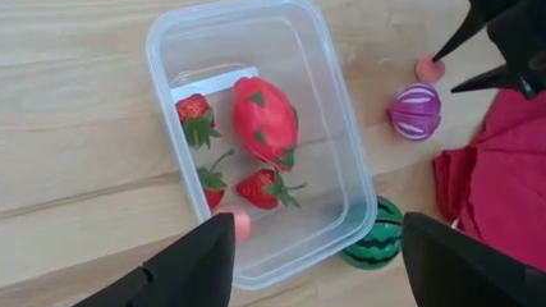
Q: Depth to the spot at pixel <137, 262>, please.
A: 30.3 cm
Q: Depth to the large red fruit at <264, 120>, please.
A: 30.0 cm
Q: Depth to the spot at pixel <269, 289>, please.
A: 34.4 cm
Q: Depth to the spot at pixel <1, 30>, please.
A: 27.7 cm
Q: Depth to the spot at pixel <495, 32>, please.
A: 29.0 cm
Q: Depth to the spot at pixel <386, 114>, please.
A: 40.4 cm
